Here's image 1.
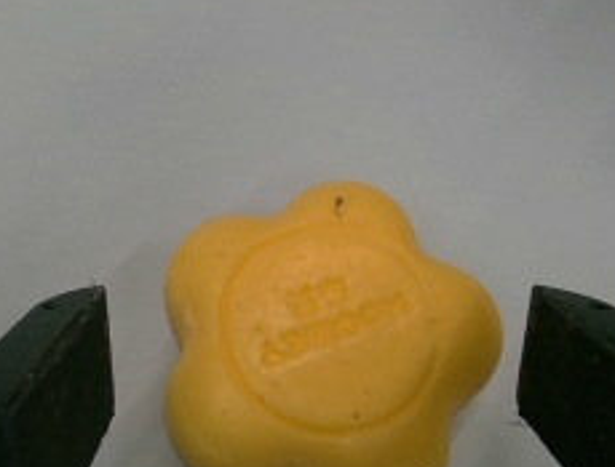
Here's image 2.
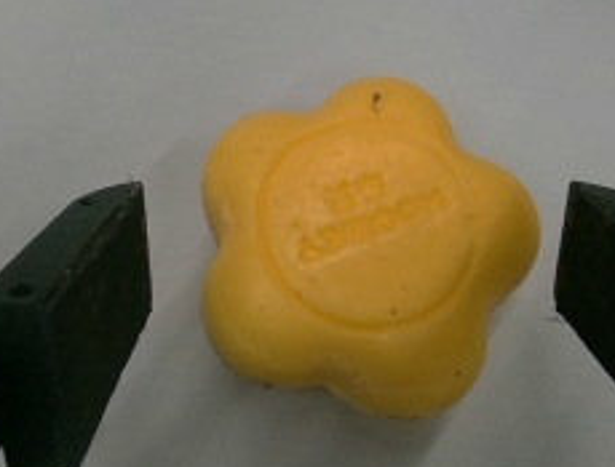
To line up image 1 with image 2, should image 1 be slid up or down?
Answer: up
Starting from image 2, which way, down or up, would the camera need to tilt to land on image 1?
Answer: up
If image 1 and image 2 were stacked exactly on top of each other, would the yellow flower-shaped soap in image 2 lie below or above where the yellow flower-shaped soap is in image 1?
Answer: above
